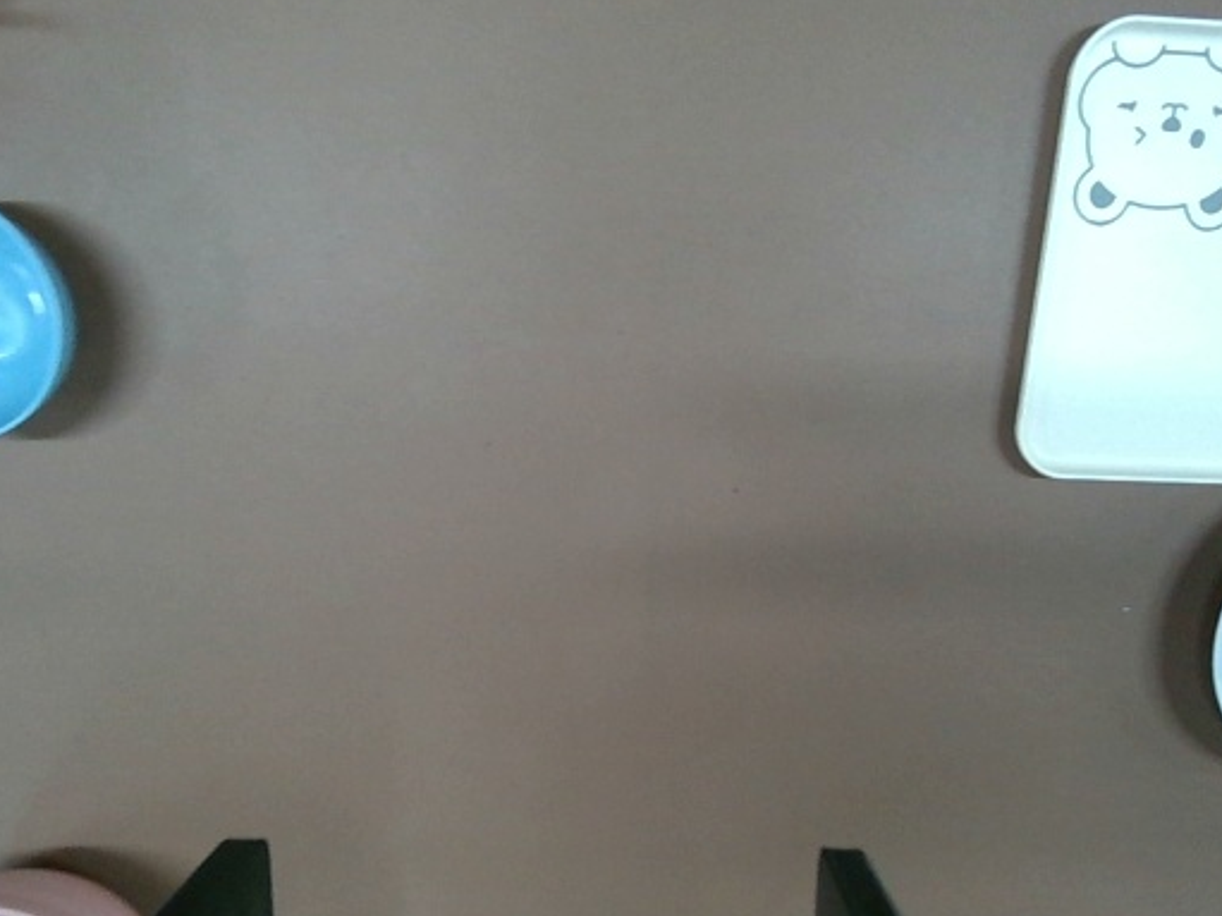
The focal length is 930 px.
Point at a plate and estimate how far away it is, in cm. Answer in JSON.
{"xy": [1196, 326], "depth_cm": 57.4}
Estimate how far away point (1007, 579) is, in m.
0.611
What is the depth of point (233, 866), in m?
0.138
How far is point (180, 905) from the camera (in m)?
0.126
